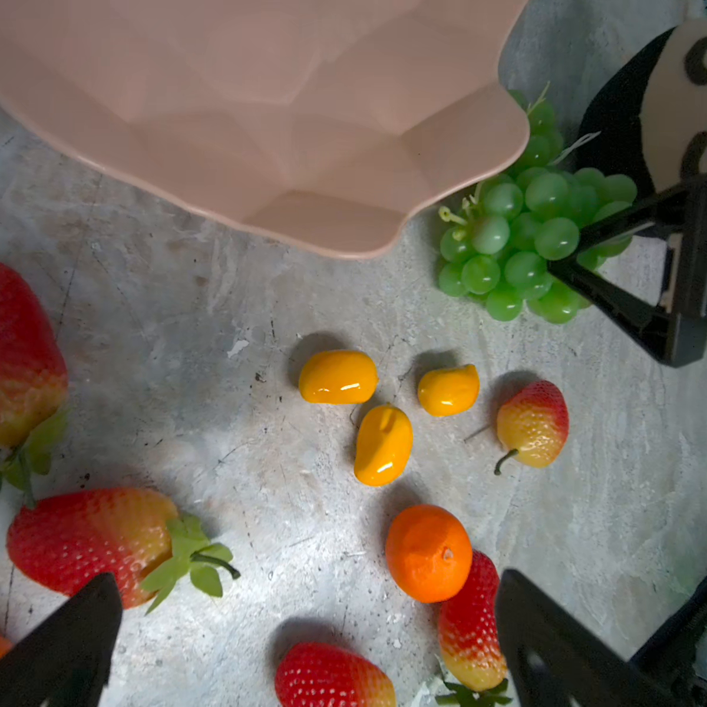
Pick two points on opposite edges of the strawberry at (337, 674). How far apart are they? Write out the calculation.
Real span ≈ 5.0 cm
Opposite edges: (276, 674), (385, 674)
Span in the image = 385 − 276 = 109 px
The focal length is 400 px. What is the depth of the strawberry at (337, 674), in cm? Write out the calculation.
Distance = focal length × real span / span in the image = 400 × 5.0 / 109 = 18.3 cm
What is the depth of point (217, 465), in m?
0.18
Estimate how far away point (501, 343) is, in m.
0.25
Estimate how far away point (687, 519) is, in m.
0.32
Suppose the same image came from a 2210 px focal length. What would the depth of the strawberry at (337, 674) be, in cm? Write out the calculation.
Distance = focal length × real span / span in the image = 2210 × 5.0 / 109 = 101.4 cm
